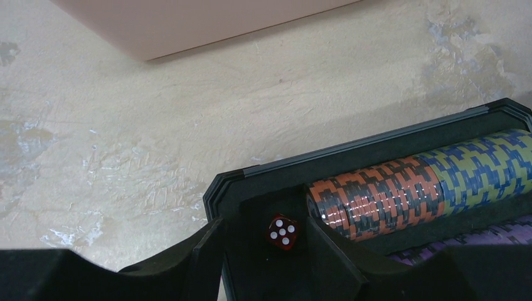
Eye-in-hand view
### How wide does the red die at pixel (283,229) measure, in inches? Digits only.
0.7

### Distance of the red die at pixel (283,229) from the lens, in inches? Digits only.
6.3

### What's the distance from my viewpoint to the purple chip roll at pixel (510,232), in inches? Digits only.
5.8

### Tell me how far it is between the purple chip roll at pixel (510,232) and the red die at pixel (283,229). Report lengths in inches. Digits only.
4.9

